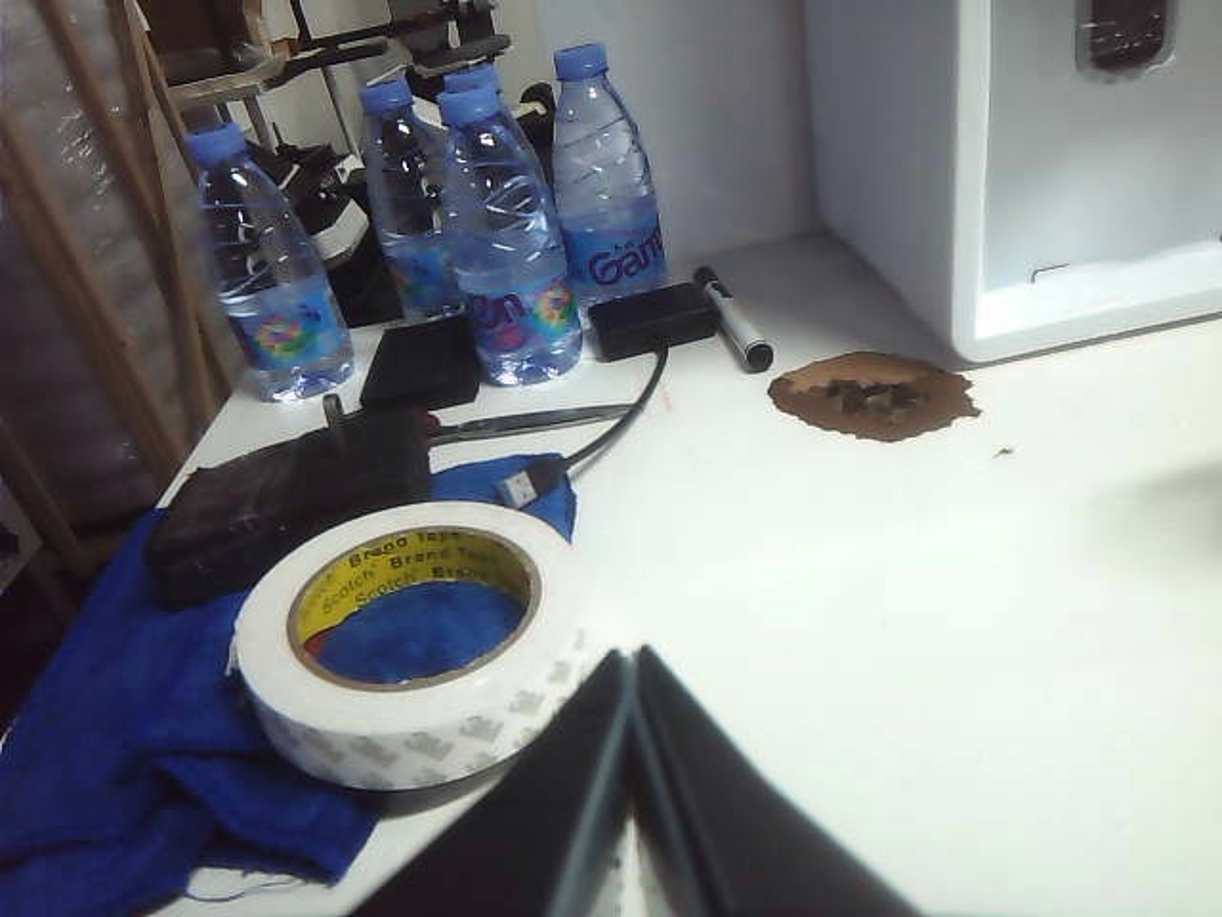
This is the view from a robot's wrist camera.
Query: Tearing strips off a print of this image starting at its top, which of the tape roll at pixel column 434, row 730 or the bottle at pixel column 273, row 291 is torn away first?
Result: the bottle
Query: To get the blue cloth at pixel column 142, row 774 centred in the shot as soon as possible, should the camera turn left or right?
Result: left
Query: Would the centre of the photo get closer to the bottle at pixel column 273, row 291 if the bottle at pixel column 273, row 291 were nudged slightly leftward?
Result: no
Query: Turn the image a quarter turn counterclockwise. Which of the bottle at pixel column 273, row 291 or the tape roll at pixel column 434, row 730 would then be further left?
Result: the bottle
